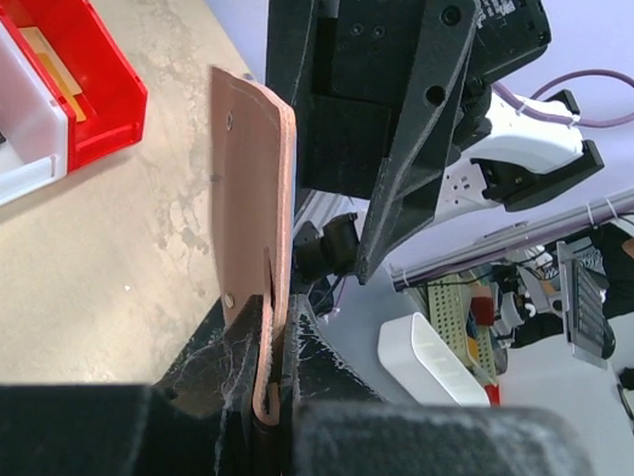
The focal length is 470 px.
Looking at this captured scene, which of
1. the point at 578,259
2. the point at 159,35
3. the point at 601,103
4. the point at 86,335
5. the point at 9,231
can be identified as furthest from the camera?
the point at 578,259

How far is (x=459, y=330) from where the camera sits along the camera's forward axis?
111.3 cm

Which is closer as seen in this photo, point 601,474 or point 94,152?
point 94,152

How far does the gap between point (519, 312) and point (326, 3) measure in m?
1.621

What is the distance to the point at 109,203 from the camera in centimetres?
53.4

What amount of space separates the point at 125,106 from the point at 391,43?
426mm

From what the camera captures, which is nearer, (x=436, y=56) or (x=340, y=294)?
(x=436, y=56)

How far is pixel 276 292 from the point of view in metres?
0.120

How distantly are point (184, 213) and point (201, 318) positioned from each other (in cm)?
14.2

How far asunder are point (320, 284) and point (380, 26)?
0.639 m

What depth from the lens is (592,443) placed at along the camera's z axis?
283.6 centimetres

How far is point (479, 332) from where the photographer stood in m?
1.281

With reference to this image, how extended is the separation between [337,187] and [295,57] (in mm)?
72

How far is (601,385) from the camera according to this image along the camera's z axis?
3022mm

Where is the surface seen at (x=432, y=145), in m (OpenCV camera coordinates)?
(0.052, -0.042, 0.213)

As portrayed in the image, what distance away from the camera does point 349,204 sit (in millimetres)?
1046

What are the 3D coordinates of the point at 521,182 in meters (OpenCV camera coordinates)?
(0.229, -0.062, 0.531)

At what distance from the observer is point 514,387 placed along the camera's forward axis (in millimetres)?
3326

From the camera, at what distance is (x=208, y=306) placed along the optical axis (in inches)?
23.88

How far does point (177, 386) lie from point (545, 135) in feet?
1.474

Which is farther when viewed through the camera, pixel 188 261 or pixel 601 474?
pixel 601 474

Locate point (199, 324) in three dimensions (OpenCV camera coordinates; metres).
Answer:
(-0.145, 0.107, 0.584)

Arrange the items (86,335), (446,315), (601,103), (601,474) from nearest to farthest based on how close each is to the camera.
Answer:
(86,335)
(601,103)
(446,315)
(601,474)
